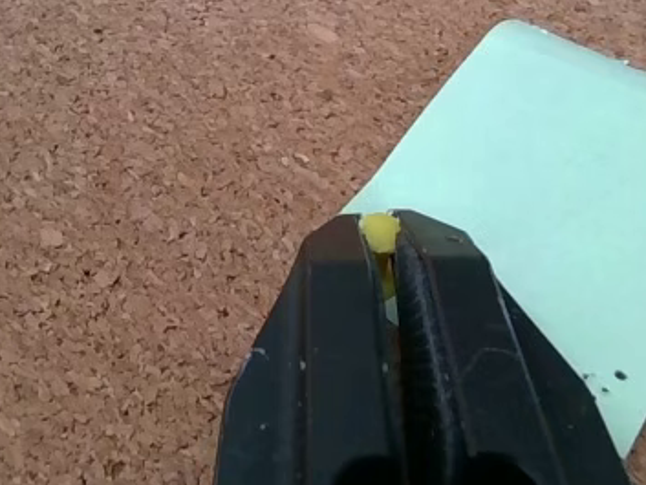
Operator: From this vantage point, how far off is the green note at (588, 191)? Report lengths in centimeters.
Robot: 11.4 centimeters
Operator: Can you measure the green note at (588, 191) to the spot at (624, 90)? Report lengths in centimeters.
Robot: 2.5 centimeters
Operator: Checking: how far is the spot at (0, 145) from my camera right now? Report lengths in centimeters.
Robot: 11.6 centimeters
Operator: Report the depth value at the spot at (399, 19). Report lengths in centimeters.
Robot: 14.1 centimeters
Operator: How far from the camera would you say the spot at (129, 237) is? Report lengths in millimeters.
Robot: 109 millimeters
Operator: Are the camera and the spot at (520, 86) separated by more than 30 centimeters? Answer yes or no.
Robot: No
